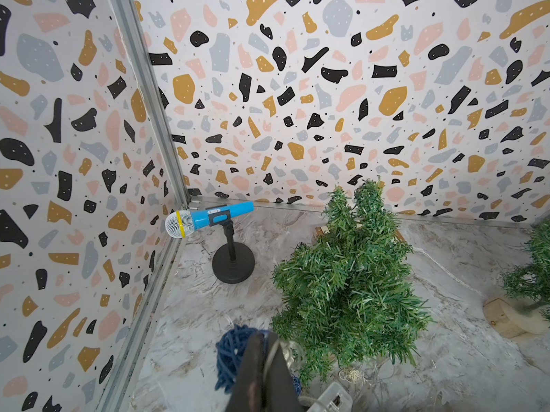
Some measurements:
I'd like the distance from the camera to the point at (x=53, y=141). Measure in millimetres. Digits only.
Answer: 353
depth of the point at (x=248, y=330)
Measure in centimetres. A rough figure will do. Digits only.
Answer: 8
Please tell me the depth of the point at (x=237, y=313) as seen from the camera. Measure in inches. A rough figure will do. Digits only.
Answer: 21
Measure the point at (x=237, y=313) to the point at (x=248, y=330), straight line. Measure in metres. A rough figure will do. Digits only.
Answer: 0.50
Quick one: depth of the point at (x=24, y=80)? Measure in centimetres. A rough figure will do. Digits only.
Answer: 31
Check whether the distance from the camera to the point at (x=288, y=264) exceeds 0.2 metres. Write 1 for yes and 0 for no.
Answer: 1
